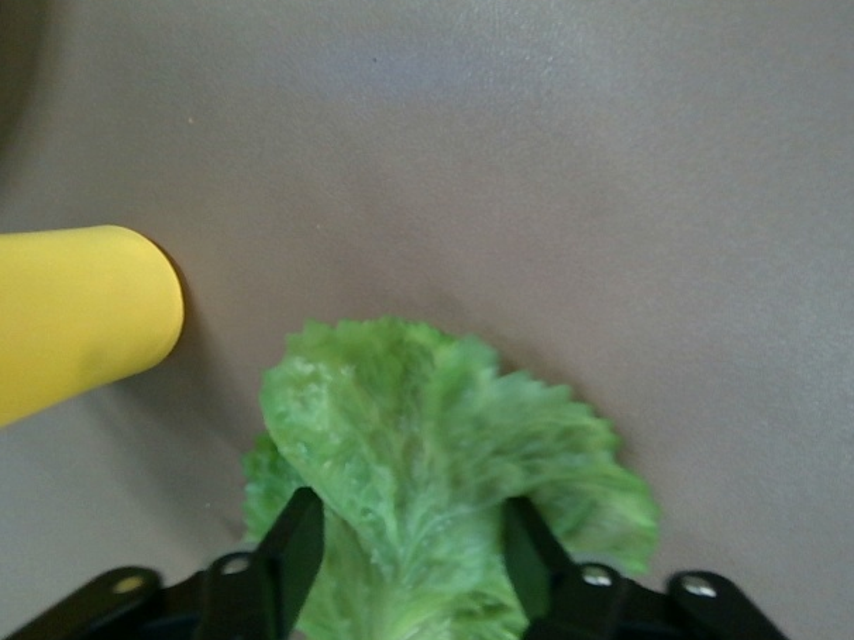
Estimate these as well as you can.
### If the lettuce and the yellow squeeze bottle at (92,309) got mixed up and traded places, where would the lettuce sit relative to the yellow squeeze bottle at (92,309) afterward, left or right?
left

### If this photo were rotated a quarter turn clockwise, would the lettuce end up below or above the yellow squeeze bottle at (92,309)?
below

### If you spun the picture half a turn, which of the lettuce or the yellow squeeze bottle at (92,309) would sit lower in the frame?
the yellow squeeze bottle

